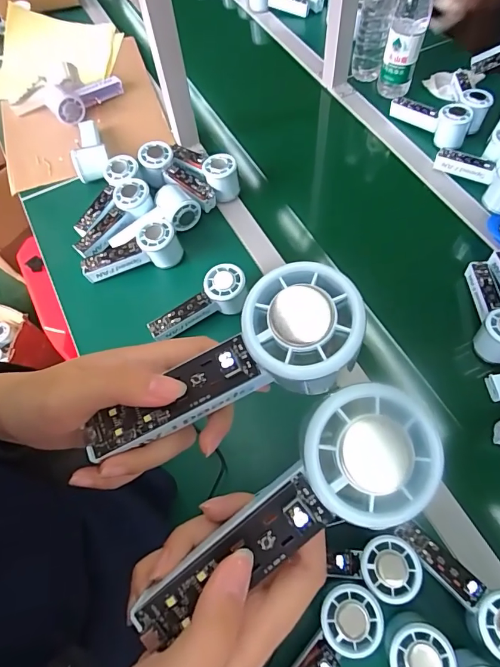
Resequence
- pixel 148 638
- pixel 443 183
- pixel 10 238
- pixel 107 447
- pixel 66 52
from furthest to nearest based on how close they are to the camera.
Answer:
pixel 10 238 → pixel 66 52 → pixel 443 183 → pixel 107 447 → pixel 148 638

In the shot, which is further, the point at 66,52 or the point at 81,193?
the point at 66,52

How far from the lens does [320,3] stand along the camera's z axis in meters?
0.95

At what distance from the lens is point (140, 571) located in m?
0.21

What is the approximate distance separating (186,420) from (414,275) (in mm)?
1032

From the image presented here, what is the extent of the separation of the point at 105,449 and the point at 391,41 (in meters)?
0.85

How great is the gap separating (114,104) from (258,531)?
34.67 inches

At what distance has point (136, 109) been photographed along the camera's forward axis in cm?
82.3

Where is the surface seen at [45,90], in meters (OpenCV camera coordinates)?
(-0.405, -0.482, 0.818)

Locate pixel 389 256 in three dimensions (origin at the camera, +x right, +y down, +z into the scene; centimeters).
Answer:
(38.7, -21.3, 112.5)

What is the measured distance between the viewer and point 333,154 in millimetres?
974

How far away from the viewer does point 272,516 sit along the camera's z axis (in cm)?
18.8

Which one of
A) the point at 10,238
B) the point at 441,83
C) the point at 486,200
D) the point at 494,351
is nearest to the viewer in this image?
the point at 494,351

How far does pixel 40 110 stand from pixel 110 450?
0.88 metres

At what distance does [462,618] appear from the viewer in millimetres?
436

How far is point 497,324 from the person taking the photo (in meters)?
0.53

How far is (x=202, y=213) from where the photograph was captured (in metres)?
0.71

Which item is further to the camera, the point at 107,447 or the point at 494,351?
the point at 494,351

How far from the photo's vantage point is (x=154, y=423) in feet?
0.69

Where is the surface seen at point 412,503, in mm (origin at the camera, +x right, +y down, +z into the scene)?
(68, 70, 173)

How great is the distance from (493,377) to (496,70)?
684 mm

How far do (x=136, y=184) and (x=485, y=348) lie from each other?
22.56 inches

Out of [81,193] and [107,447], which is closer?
[107,447]
